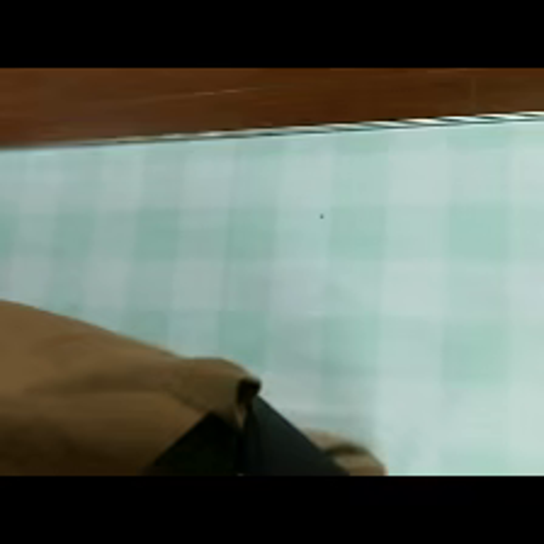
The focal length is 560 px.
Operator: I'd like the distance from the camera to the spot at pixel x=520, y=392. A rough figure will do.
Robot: In this image, the depth of the spot at pixel x=520, y=392 is roughly 0.34 m.
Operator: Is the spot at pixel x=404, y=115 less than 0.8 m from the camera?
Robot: yes
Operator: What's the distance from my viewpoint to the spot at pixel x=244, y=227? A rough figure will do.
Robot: Seen from the camera, the spot at pixel x=244, y=227 lies at a depth of 0.42 m.
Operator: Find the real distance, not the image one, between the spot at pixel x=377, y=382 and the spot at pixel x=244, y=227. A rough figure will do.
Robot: The distance from the spot at pixel x=377, y=382 to the spot at pixel x=244, y=227 is 0.15 m.
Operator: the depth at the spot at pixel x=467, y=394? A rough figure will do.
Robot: In camera coordinates, the spot at pixel x=467, y=394 has a depth of 0.35 m.
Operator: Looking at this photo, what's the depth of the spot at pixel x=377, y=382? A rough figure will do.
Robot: The spot at pixel x=377, y=382 has a depth from the camera of 0.37 m.
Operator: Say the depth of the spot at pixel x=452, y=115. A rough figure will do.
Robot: The spot at pixel x=452, y=115 appears at a camera distance of 0.39 m.
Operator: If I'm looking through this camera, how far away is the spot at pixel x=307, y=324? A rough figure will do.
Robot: Relative to the camera, the spot at pixel x=307, y=324 sits at a depth of 0.39 m.
